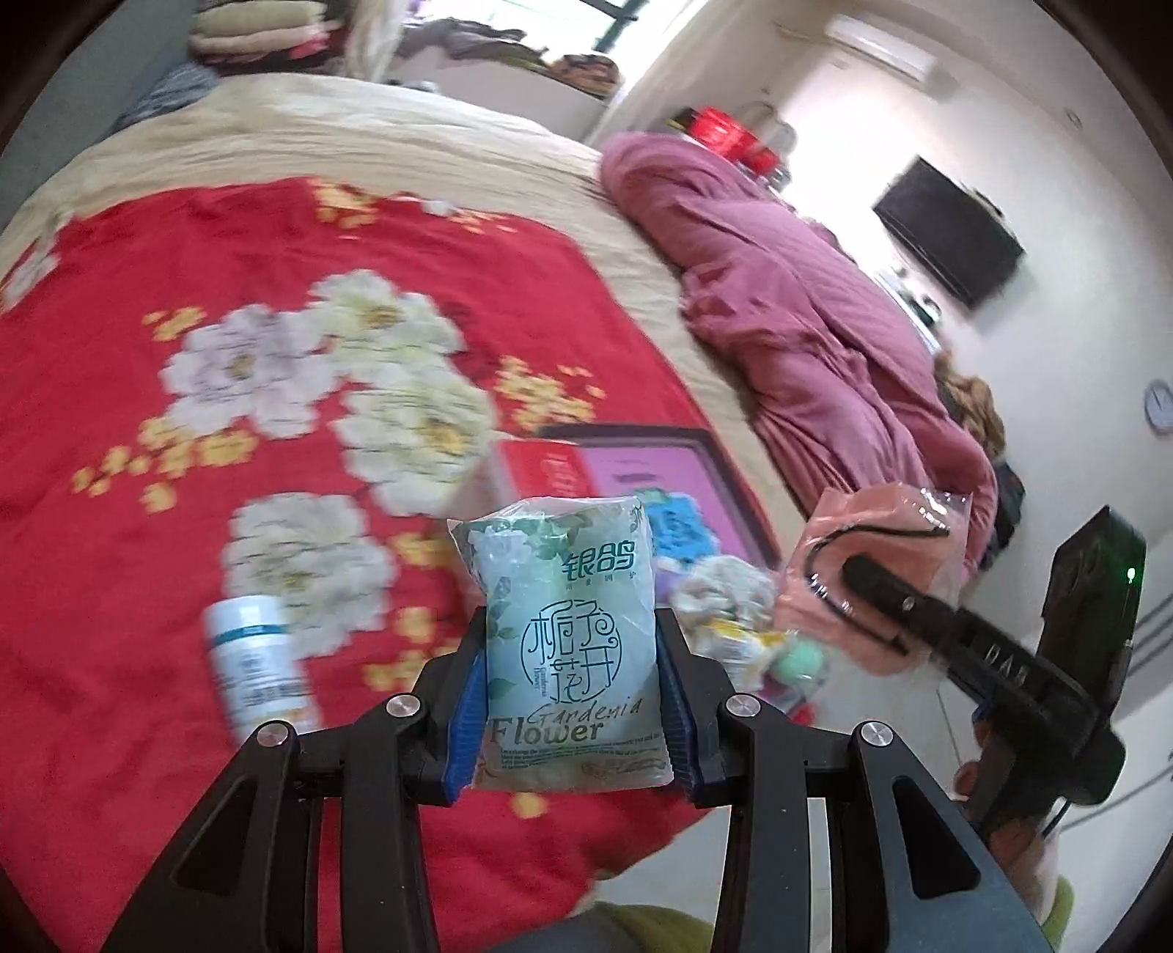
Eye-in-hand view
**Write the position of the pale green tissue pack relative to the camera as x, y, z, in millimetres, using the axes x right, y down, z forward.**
(-2, 32, 97)

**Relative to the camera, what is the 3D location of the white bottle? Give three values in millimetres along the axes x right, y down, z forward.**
(-154, 80, 167)

